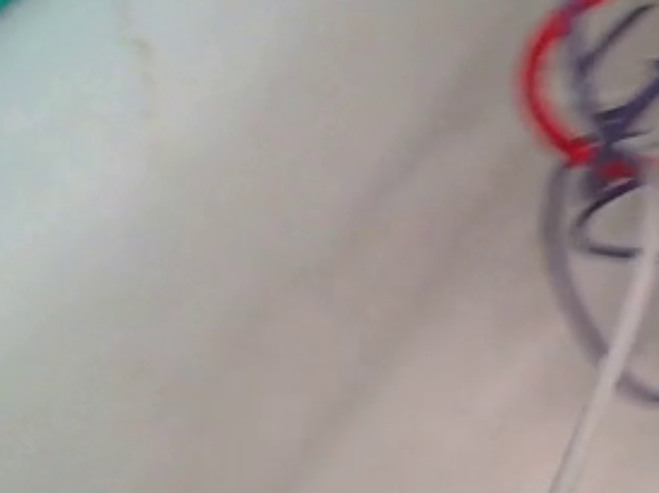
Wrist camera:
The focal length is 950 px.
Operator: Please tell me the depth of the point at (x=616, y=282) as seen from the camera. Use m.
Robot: 0.17 metres
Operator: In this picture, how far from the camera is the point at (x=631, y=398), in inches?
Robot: 6 inches
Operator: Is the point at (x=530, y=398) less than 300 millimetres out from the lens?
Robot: yep
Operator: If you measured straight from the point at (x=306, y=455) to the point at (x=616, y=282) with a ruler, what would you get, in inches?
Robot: 3 inches
